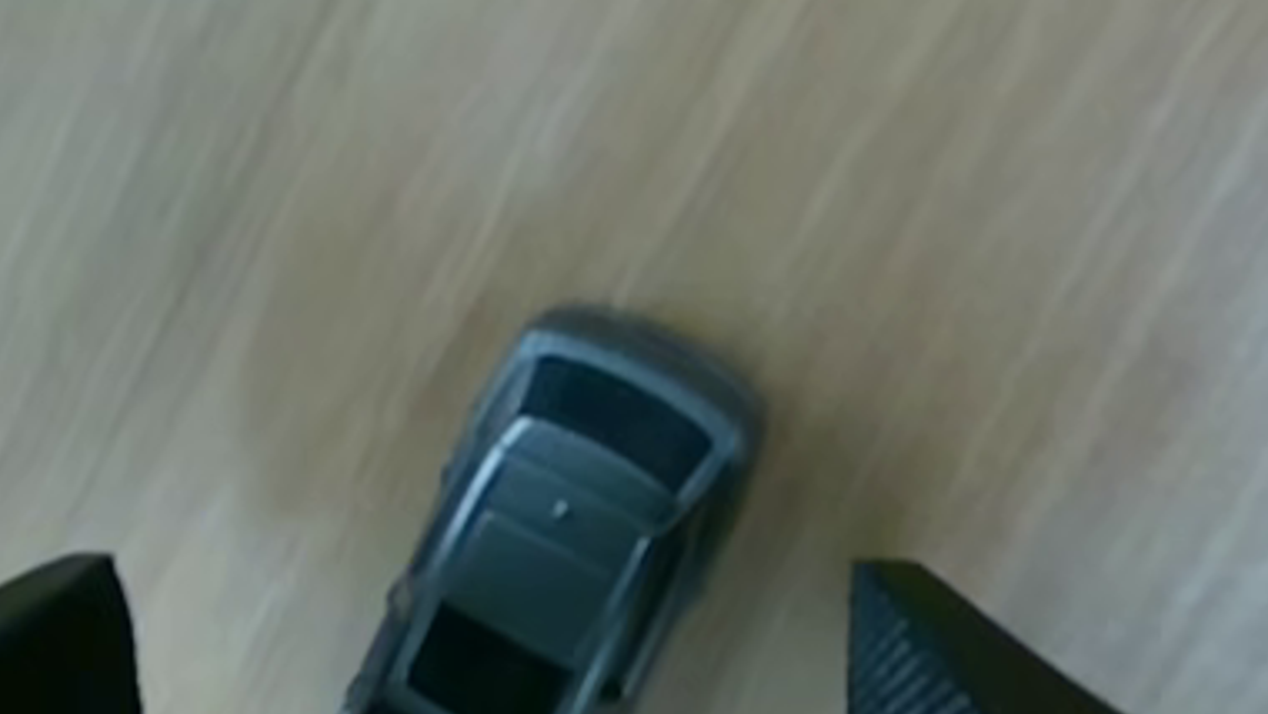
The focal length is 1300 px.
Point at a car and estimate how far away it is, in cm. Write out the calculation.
Location: (608, 445)
Edge pixels: (411, 567), (643, 683)
Apparent span = sqrt((643 - 411)**2 + (683 - 567)**2) = 259 px
Real span ~ 2.5 cm
Distance from the camera = focal length * real span / apparent span = 1300 * 2.5 / 259 = 12.5 cm
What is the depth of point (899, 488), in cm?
13.5
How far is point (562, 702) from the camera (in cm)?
12.0
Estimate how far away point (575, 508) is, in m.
0.119
